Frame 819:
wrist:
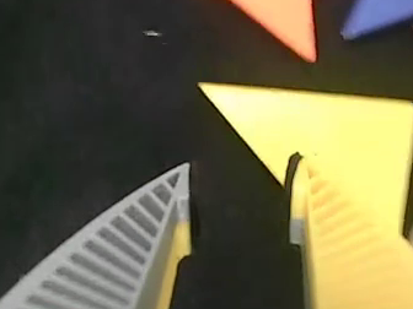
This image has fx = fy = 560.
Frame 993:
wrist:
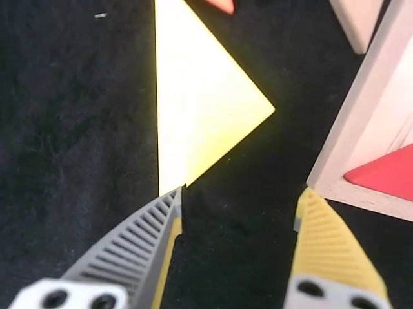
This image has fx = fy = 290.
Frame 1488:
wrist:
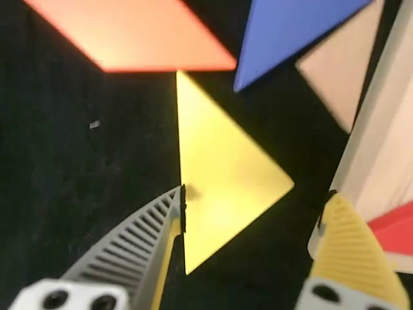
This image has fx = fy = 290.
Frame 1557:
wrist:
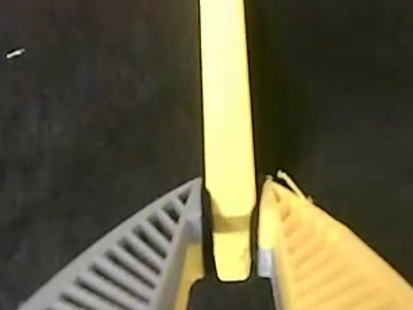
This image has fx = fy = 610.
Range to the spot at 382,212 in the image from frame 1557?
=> About 6.2 in.
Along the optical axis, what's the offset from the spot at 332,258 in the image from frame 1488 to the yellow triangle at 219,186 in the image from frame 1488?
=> It's 1.5 in deeper.
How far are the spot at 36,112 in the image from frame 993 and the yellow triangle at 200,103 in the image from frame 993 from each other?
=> Estimated: 2.8 in.
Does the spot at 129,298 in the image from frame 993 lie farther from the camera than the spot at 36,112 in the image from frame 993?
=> Nope.
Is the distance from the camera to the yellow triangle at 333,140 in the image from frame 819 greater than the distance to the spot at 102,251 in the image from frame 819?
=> Yep.
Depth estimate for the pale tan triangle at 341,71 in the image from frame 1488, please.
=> Roughly 4.2 in.
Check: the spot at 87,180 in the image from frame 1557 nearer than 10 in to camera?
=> Yep.
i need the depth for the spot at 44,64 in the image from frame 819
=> The depth is 6.5 in.
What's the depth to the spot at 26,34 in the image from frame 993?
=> That's 4.5 in.
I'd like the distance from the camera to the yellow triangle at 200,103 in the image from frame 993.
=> The depth is 4.7 in.
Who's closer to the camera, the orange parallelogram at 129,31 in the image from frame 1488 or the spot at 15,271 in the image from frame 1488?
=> I'd say the orange parallelogram at 129,31 in the image from frame 1488.
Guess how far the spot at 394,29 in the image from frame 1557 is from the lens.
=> It's about 5.4 in away.
